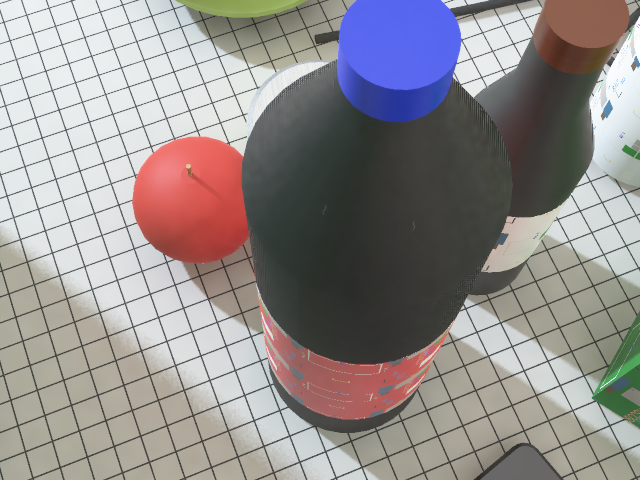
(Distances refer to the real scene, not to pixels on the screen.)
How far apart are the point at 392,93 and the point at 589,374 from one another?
1.109ft

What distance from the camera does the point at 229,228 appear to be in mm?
490

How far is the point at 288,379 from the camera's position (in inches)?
17.16

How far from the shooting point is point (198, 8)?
0.565 m

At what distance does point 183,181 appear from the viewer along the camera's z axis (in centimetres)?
48.2

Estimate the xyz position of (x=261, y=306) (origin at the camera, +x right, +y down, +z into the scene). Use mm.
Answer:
(-24, 27, 382)

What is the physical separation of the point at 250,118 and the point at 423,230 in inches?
11.09

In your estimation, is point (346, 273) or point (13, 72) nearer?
point (346, 273)

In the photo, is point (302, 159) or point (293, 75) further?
point (293, 75)

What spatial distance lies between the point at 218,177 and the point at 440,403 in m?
0.172

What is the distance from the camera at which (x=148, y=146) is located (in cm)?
56.2

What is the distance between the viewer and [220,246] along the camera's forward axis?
495mm

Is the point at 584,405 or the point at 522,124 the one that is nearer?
the point at 522,124

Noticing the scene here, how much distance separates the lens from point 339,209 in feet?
0.864

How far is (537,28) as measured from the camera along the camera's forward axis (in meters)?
0.336

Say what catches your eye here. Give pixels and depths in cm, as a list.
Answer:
- bottle (371, 214): 26.1 cm

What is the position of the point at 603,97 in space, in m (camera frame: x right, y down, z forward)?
(0.160, -0.081, 0.523)

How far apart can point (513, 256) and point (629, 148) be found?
10.6 cm
